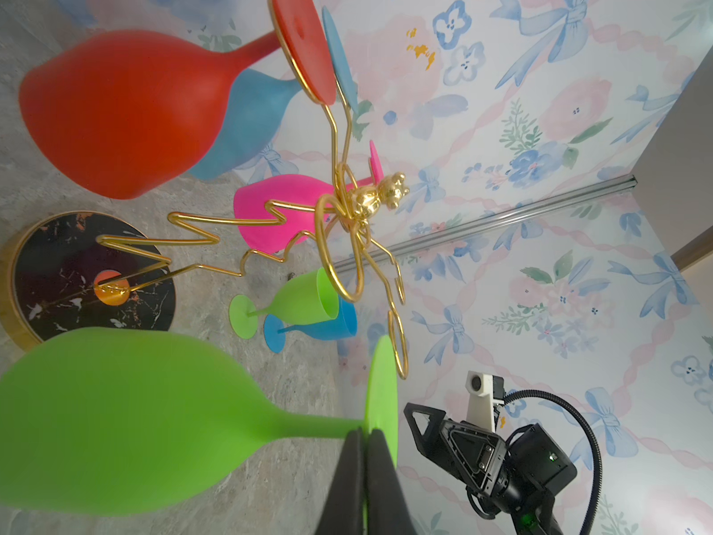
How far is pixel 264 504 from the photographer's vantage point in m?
0.473

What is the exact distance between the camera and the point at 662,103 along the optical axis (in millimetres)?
659

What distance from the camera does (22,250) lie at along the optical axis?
259 millimetres

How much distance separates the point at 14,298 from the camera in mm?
246

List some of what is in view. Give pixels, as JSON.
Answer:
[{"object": "lime wine glass", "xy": [119, 421]}]

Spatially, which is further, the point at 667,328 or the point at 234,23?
the point at 667,328

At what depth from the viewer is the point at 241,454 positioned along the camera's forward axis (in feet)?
0.430

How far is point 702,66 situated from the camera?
598mm

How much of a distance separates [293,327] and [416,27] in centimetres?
52.7

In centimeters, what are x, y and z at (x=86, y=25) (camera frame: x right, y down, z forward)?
(-34.6, -29.0, 40.2)

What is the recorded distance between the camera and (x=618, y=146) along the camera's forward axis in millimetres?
759

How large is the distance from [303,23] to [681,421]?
39.66 inches

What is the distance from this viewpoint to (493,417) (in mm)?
425

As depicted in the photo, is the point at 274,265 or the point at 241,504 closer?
the point at 241,504

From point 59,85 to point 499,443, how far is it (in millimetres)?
501

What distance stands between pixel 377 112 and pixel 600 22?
0.392 metres

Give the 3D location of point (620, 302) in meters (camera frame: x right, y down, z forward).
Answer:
(0.702, 0.087, 0.775)

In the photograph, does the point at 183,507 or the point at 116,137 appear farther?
the point at 183,507
